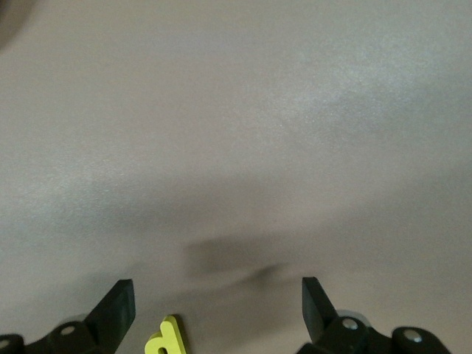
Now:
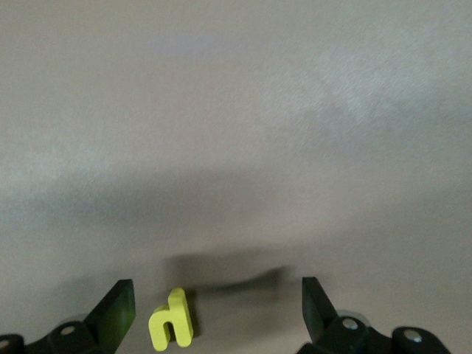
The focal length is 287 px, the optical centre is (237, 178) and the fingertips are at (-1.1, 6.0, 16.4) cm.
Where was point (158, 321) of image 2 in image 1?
[153, 346]
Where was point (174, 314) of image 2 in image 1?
[167, 341]
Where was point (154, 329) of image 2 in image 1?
out of view
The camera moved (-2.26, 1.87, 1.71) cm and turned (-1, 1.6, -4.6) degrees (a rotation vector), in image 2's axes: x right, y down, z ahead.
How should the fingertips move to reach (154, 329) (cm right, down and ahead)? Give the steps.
In image 1: out of view, so can't triangulate
Estimated depth: about 16.6 cm
Right of the camera: about -4.9 cm
Down from the camera: about 8.9 cm
From the fingertips = (right, down, depth) - fingertips = (-4.9, 8.9, 16.6) - (-1.1, 6.0, 16.4) = (-3.8, 2.9, 0.2) cm
Would the fingertips close on that exact spot? no
